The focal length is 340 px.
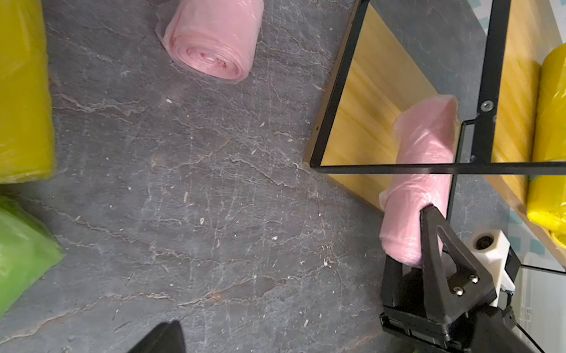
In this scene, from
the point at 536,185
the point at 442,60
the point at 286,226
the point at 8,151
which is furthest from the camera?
the point at 442,60

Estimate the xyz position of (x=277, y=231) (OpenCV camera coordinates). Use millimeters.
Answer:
(-3, 46, 312)

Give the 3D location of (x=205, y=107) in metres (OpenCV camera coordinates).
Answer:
(-0.059, -0.051, 0.269)

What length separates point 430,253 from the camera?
25.8 cm

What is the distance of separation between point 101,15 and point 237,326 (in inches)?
9.23

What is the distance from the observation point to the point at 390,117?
0.401 m

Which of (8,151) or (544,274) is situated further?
(544,274)

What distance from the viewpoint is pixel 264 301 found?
305mm

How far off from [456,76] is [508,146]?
0.390 metres

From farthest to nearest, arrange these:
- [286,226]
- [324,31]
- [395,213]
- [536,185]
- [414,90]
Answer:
[414,90], [324,31], [286,226], [395,213], [536,185]

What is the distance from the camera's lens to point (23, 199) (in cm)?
20.7

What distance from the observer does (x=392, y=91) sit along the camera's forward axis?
403 millimetres

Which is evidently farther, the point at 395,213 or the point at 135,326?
the point at 395,213

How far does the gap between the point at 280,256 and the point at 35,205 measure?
181 mm

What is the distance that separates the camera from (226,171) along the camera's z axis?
0.922 feet

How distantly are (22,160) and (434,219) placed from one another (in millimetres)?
267

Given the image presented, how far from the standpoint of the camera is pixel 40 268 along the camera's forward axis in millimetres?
183

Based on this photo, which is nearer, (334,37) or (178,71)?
(178,71)

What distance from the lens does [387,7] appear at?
1.356 feet

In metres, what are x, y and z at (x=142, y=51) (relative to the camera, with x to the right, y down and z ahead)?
(-0.095, -0.082, 0.241)

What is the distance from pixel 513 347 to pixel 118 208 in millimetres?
226

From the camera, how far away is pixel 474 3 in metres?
0.606

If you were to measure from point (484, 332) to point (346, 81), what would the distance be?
29.9cm
